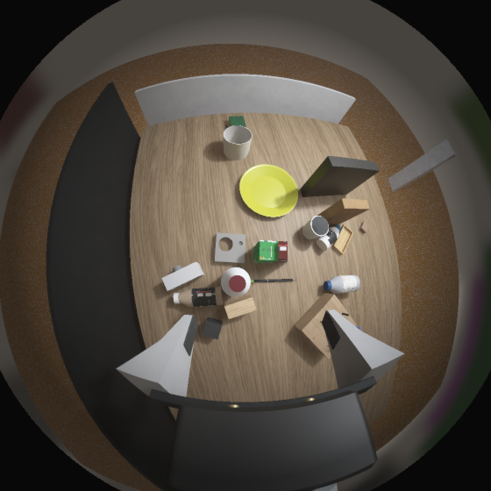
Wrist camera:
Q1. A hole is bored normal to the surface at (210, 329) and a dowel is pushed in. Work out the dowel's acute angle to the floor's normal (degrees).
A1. about 0 degrees

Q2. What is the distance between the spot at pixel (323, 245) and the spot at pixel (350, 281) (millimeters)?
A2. about 146 millimeters

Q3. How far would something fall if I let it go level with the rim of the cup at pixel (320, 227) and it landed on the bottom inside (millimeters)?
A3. about 63 millimeters

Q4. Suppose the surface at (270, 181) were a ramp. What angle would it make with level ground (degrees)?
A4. about 2 degrees

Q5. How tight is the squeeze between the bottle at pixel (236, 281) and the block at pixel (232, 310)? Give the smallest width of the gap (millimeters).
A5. about 23 millimeters

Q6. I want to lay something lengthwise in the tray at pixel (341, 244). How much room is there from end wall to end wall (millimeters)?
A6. about 92 millimeters

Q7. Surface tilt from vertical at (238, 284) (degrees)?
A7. about 90 degrees

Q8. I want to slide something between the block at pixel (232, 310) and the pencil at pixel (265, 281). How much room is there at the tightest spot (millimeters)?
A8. about 35 millimeters

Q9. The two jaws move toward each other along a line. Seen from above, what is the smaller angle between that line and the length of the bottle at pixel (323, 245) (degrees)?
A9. about 38 degrees

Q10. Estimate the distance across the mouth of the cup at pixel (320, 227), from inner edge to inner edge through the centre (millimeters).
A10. about 58 millimeters

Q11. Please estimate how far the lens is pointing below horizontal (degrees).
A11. about 78 degrees

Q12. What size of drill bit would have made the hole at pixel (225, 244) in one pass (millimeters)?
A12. about 40 millimeters

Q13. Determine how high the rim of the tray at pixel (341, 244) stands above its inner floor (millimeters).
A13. about 13 millimeters

